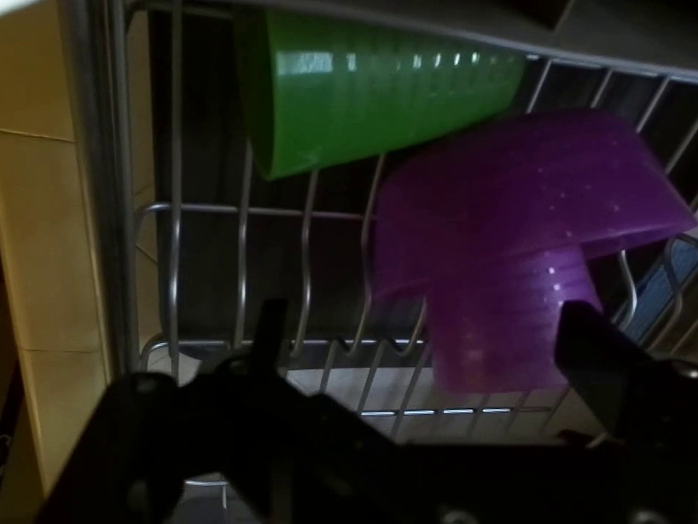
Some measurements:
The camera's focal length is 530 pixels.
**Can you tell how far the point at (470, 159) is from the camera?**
18.4 centimetres

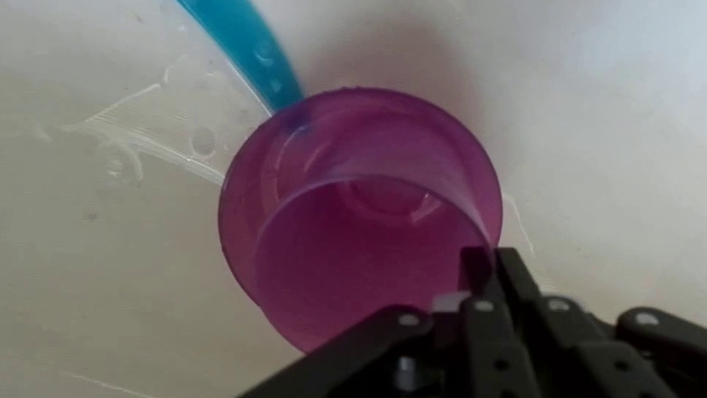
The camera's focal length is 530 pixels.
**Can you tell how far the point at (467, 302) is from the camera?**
12.7 centimetres

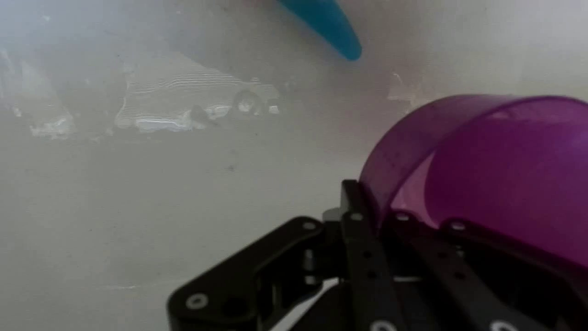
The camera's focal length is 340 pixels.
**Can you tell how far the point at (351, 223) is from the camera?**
12.2 centimetres

